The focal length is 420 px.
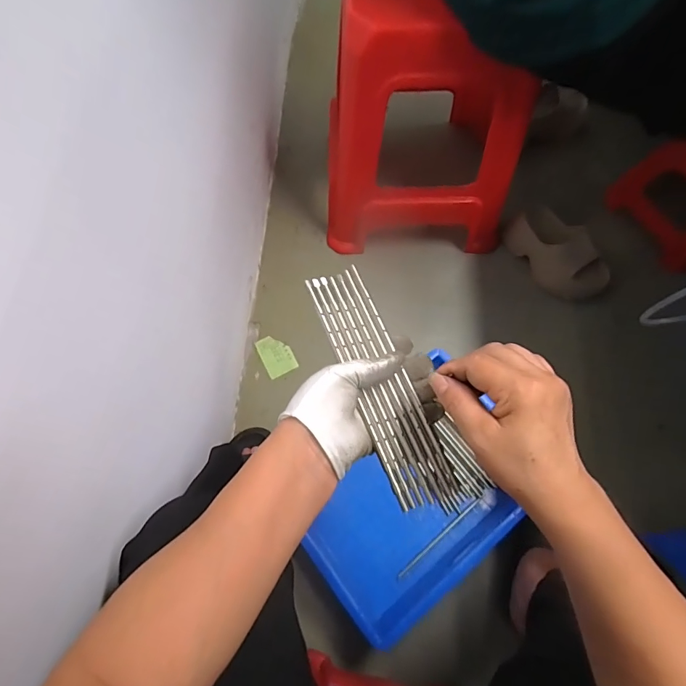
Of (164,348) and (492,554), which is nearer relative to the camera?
(164,348)

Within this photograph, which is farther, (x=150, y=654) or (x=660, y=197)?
(x=660, y=197)

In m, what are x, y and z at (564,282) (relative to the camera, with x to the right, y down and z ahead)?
(0.456, -0.126, 0.865)

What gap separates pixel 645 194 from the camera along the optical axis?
934 millimetres

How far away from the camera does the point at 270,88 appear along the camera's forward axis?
0.98 meters

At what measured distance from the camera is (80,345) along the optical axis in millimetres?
385

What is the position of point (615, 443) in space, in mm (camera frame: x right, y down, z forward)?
(543, 199, 839)

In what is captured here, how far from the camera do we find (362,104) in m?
0.65

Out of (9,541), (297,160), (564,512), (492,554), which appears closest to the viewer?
(564,512)

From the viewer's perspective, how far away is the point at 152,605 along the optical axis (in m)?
0.28

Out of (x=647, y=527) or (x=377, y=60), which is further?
(x=647, y=527)

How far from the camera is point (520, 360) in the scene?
296 millimetres

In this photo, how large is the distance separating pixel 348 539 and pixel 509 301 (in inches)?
22.92

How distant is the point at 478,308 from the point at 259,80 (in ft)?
2.21

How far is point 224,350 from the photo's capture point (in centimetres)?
76.6

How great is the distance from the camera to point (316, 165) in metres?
1.09

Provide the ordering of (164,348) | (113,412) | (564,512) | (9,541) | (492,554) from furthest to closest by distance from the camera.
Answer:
(492,554) > (164,348) > (113,412) > (9,541) > (564,512)

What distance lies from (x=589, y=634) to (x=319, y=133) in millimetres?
1152

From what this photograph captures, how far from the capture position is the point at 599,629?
0.909ft

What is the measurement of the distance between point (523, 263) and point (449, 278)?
16.4 cm

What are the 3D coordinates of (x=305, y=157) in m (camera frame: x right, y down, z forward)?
(-0.098, -0.488, 1.099)

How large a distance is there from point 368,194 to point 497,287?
35.6 cm

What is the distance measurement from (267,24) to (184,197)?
62.6cm
